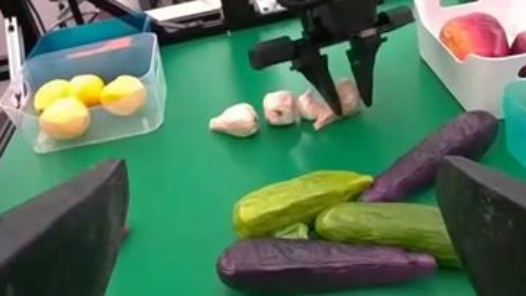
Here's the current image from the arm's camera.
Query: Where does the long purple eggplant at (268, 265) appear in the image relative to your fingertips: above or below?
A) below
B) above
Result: A
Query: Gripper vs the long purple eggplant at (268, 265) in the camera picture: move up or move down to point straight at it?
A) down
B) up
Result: A
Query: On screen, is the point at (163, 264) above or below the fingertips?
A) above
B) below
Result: B
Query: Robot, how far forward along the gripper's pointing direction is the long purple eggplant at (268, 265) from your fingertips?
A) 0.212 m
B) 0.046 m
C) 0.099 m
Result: A
